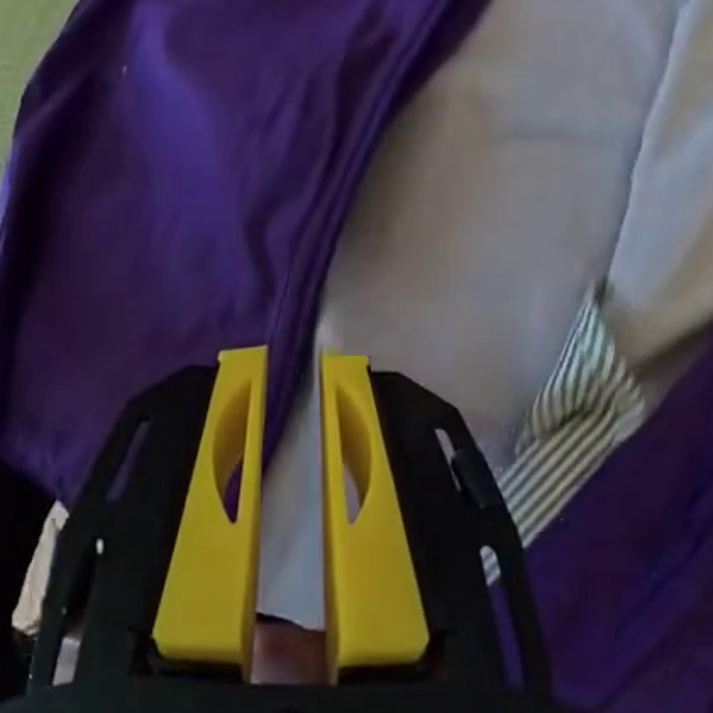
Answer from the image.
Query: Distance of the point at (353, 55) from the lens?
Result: 216mm
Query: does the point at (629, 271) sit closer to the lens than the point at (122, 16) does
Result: yes
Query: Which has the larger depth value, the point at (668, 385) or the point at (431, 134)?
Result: the point at (431, 134)
